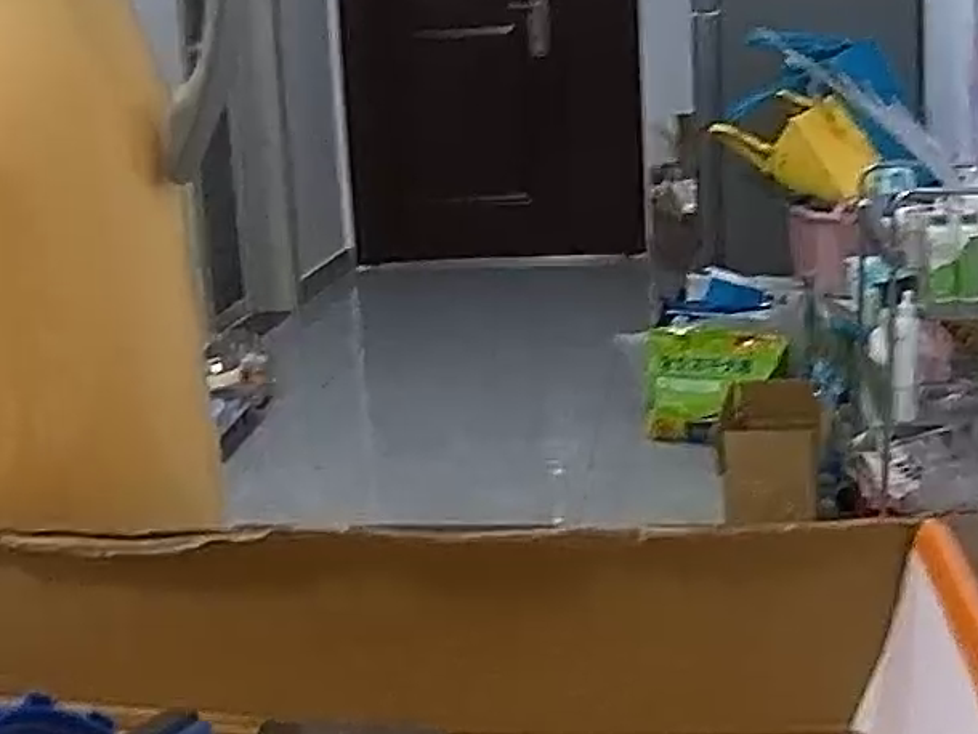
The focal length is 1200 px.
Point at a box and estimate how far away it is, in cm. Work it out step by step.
Position in the image: (773, 417)
Endpoints: (719, 451), (818, 451)
Apparent span = 818 - 719 = 99 px
Real span ≈ 17.0 cm
Distance = focal length × real span / apparent span = 1200 × 17.0 / 99 = 206.1 cm
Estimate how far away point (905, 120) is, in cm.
211.5
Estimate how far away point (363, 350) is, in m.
3.67
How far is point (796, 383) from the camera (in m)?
2.29
